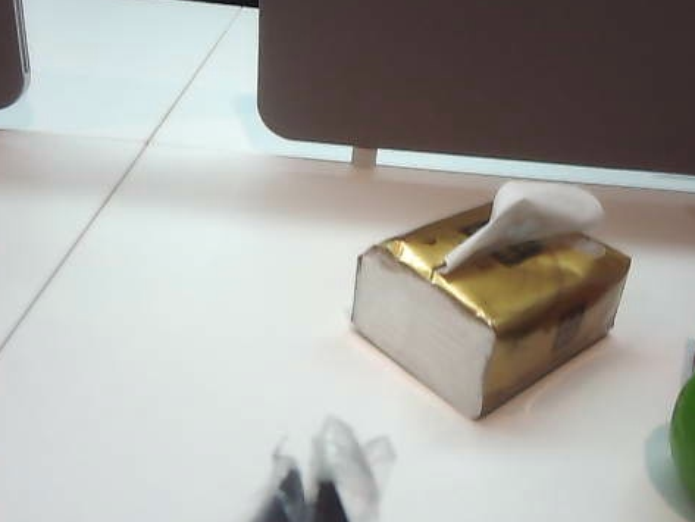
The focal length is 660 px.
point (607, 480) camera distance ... 0.32m
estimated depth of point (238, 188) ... 0.56m
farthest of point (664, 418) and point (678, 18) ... point (678, 18)
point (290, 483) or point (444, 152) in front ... point (290, 483)
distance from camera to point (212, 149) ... 0.63m
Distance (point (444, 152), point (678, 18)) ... 0.23m
